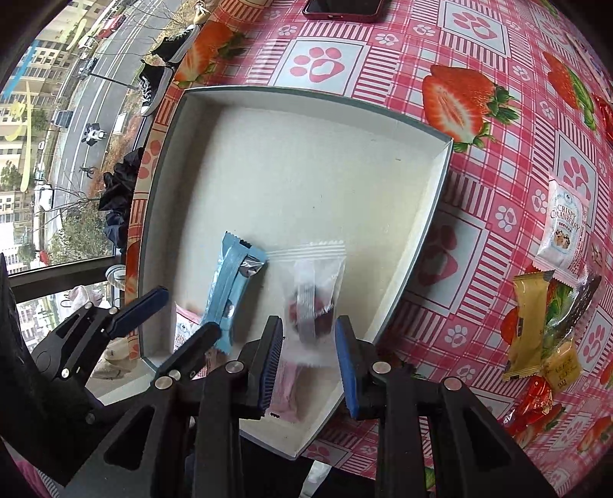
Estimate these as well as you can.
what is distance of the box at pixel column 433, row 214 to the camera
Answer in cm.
Approx. 12.7 centimeters.
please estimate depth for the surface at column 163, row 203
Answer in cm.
Approx. 20.8 centimeters.
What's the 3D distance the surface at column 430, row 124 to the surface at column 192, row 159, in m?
Approx. 0.221 meters.
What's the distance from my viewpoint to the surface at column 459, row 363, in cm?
Approx. 16.4 centimeters.
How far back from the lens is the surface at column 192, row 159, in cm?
Approx. 20.5 centimeters.
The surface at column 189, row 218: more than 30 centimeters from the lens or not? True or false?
False.
